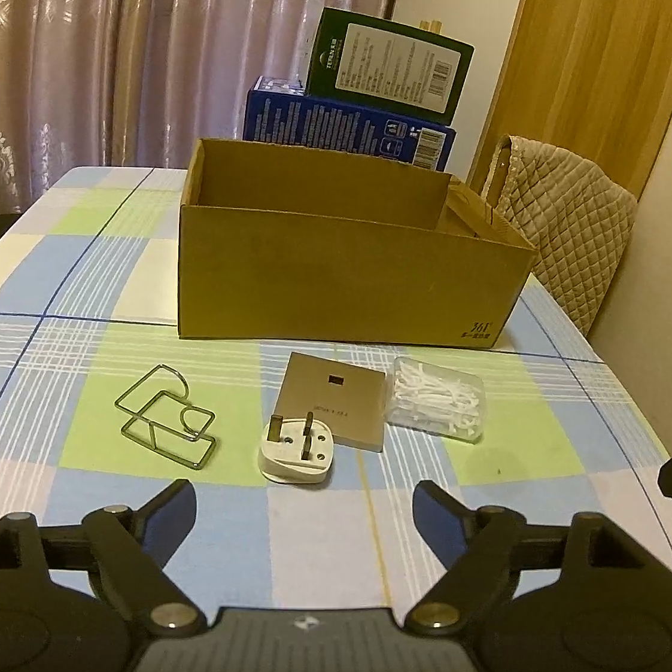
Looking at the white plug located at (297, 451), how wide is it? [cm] 5.1 centimetres.
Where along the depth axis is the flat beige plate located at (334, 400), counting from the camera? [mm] 359 millimetres.
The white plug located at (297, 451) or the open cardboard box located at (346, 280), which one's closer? The white plug.
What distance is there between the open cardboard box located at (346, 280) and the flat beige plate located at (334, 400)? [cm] 10.4 centimetres.
